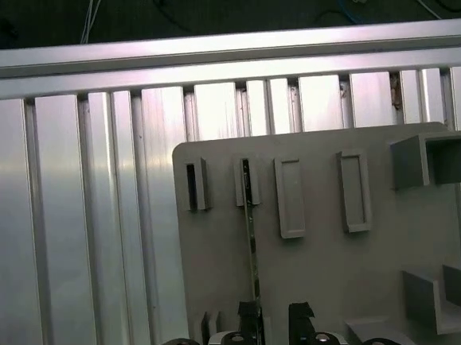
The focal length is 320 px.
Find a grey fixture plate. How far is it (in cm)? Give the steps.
Pixel: (345, 273)
Endpoints: (183, 269), (460, 246)
Size in the image = √((460 - 183)² + (269 - 246)²) = 278 px
True size ≈ 20.5 cm
Depth = focal length · true size / size in the image = 320 · 20.5 / 278 = 23.6 cm
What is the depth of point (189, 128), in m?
0.24
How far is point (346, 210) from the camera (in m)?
0.22
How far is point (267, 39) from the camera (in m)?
0.23
